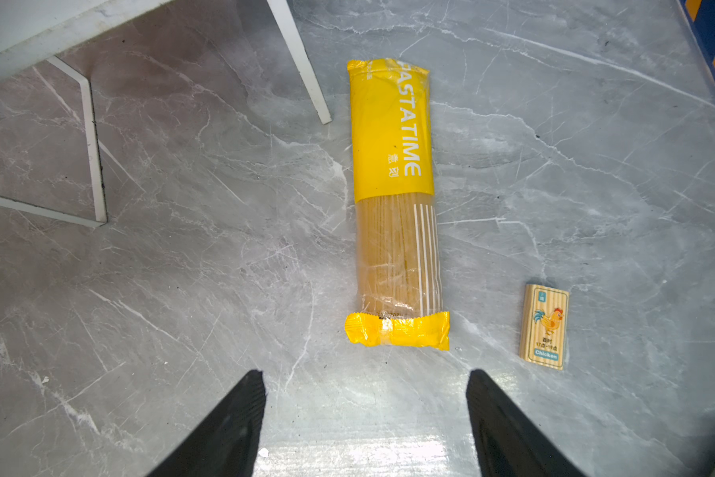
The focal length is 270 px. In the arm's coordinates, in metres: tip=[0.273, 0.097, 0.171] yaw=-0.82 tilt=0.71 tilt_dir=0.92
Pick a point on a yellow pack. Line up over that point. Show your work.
Yellow pack: at (394, 136)
Going straight down, the gripper lands at: (389, 335)
Offset right in the image ≈ 0.008 m
Offset up in the image ≈ 0.169 m
Image right, in the arm's axes = (cos(yaw), sin(yaw)) = (cos(-0.82), sin(-0.82)) = (0.682, -0.731)
Image up, in the arm's axes = (-sin(yaw), cos(yaw)) = (0.731, 0.682)
Move = offset right × image right + offset up × image up = 0.008 × (0.682, -0.731) + 0.169 × (0.731, 0.682) = (0.129, 0.109) m
Goal = tip + move = (0.273, 0.097) + (0.129, 0.109) = (0.402, 0.206) m
Length of the move = √(0.129² + 0.109²) = 0.169 m
Lined up before the move (within 0.02 m)? 0.169 ≥ 0.02, so no
